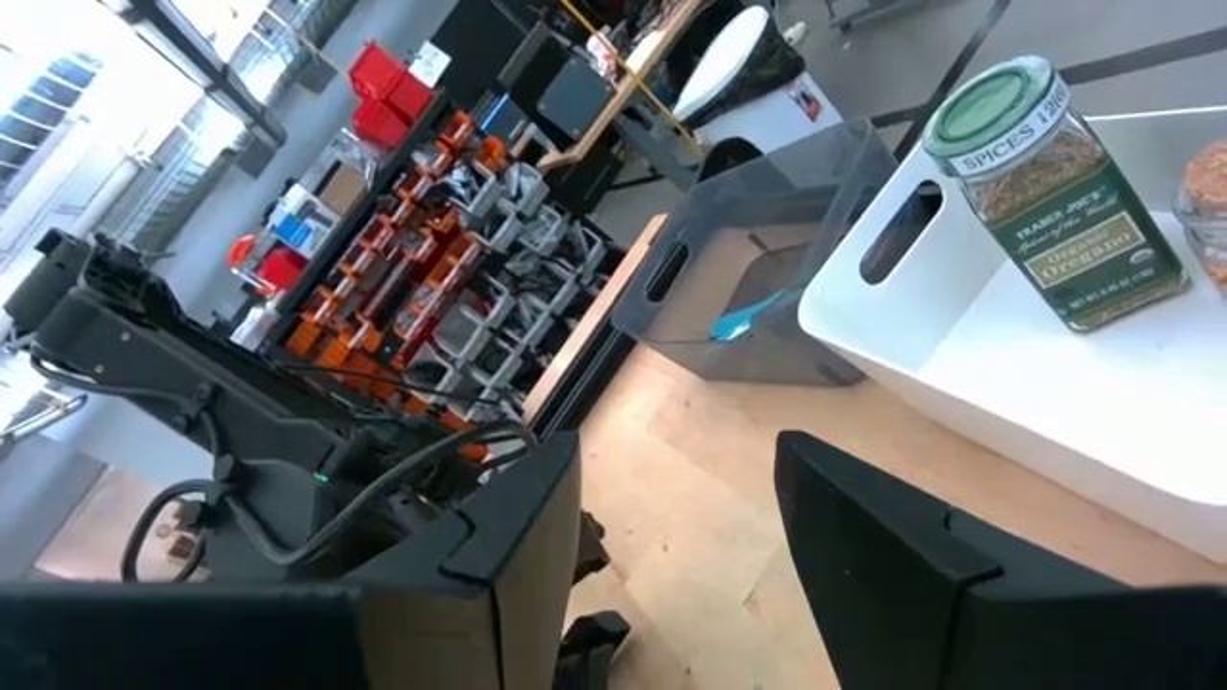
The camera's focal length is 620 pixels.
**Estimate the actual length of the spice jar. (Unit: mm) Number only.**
112

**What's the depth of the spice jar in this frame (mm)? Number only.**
215

